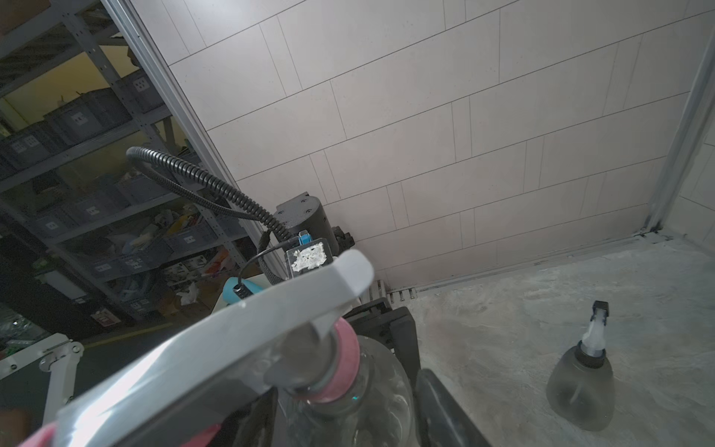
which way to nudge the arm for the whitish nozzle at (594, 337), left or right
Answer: Right
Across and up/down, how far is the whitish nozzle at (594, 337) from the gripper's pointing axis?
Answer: Right: 13.8 inches, down: 7.5 inches
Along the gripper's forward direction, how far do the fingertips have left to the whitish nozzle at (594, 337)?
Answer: 7.9 inches
